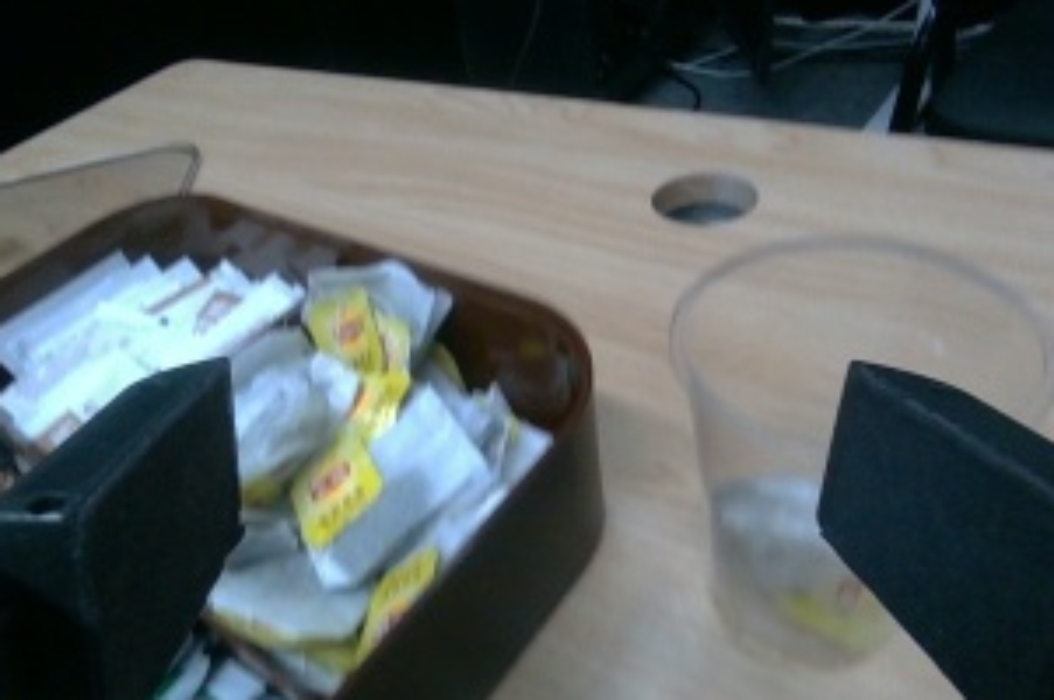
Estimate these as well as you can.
Q: How wide is the yellow tag seen at <337, 484>, so I know how far to open the claw? Reply in plain English.
A: Looks like 2.7 cm.
Q: Please report the distance between the lens and the yellow tag seen at <337, 484>. Reply in plain English.
A: I'd say 22.3 cm.
